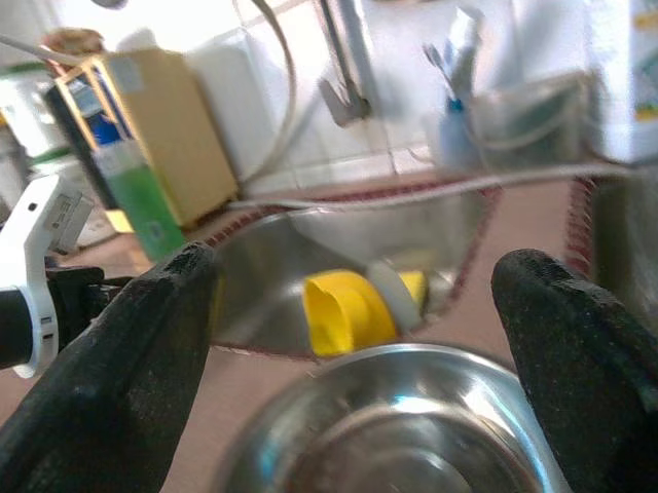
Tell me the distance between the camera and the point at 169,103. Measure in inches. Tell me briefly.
Roughly 25.0 in.

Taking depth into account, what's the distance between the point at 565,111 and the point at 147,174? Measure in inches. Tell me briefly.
It comes to 19.6 in.

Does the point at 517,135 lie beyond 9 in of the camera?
yes

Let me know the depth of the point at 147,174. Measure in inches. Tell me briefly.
21.8 in.

